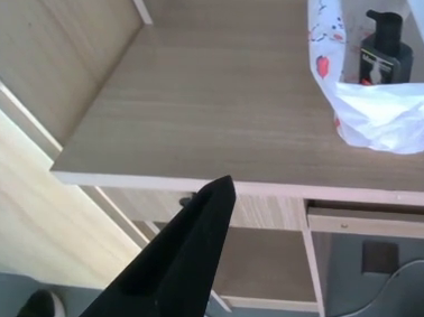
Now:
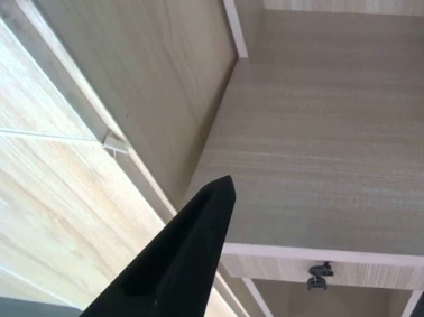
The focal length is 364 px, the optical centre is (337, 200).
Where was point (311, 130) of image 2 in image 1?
[195, 83]
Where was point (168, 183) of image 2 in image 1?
[56, 125]
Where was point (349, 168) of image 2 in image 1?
[221, 114]
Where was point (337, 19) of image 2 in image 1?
out of view
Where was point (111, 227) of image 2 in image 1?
[17, 173]
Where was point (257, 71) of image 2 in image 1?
[158, 35]
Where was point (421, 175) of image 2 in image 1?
[284, 118]
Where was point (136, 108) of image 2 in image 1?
[9, 51]
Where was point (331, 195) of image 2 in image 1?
[199, 135]
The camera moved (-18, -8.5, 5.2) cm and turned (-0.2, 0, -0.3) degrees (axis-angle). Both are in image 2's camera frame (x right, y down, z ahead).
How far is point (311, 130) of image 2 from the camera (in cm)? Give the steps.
Same point in image 1: (195, 83)
Lens distortion: small
Corrected for the turn = (195, 83) rotated by (0.2, 0, 0.3) degrees = (195, 81)
Shift in x = 195 − 311 = -116 px
Pixels from centre = 195 − 337 = -142 px
Depth = (focal length × move right − pixels from centre × move ahead) / shift = (364 × (-18) − (-142) × 5.2) / (-116) = (-6552 − (-738.4)) / (-116) = -5813.6 / (-116) = 50.1 cm
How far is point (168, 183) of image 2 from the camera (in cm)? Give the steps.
Same point in image 1: (56, 125)
Lens distortion: small
Corrected for the turn = (56, 125) rotated by (0.2, 0, 0.3) degrees = (56, 122)
Shift in x = 56 − 168 = -112 px
Pixels from centre = 56 − 337 = -281 px
Depth = (focal length × move right − pixels from centre × move ahead) / shift = (364 × (-18) − (-281) × 5.2) / (-112) = (-6552 − (-1461.2)) / (-112) = -5090.8 / (-112) = 45.5 cm
